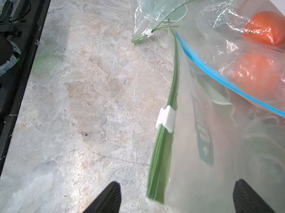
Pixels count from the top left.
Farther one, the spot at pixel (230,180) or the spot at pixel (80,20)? The spot at pixel (80,20)
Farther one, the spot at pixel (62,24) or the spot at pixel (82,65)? The spot at pixel (62,24)
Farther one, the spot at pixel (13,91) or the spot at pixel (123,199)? The spot at pixel (13,91)
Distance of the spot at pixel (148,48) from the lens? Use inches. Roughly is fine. Approximately 12 in
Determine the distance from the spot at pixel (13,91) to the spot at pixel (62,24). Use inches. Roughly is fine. Approximately 6 in
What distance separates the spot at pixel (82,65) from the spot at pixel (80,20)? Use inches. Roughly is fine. Approximately 5 in
